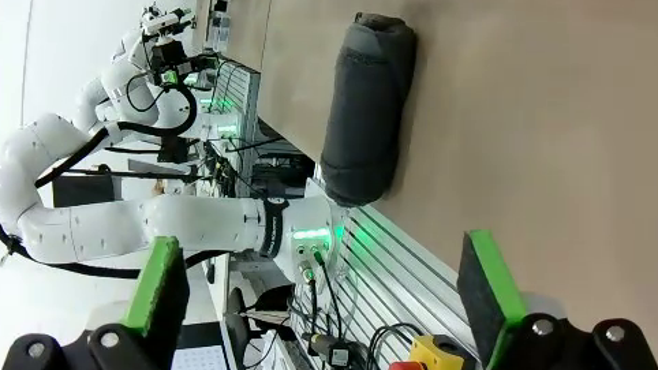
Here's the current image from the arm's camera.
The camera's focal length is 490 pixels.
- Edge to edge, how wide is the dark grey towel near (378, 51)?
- approx. 2.9 in
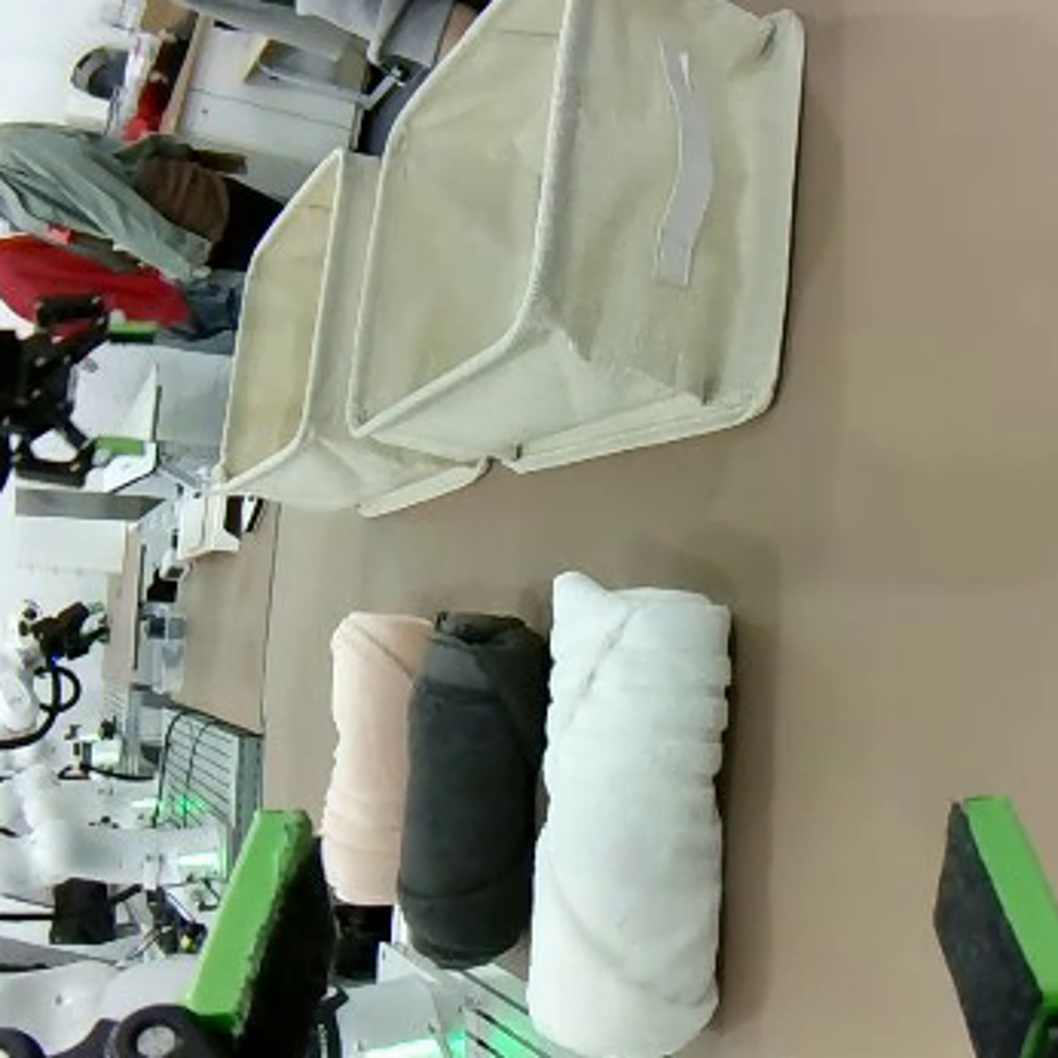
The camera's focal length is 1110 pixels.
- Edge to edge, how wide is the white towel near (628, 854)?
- approx. 2.9 in
